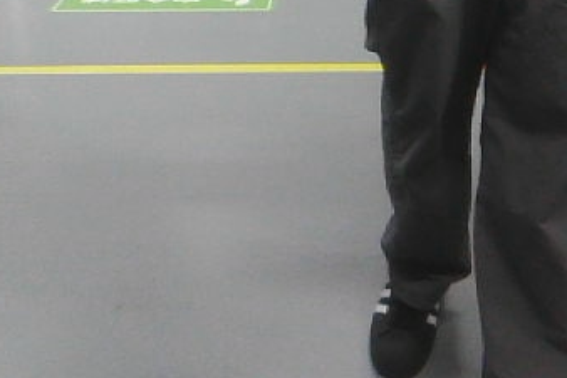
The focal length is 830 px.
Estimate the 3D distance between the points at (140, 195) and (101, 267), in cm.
25.1
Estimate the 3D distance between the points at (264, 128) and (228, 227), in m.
0.384
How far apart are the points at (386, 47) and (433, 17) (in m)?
0.096
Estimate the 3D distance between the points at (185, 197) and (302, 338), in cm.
51.2
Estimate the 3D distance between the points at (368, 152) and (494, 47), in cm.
89.9
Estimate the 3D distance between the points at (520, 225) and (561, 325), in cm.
15.9
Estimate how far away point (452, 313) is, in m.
1.433
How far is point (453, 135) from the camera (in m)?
1.201
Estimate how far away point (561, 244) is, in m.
1.068
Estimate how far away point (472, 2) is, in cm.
102.2
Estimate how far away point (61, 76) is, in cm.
239.9
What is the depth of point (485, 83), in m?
1.106
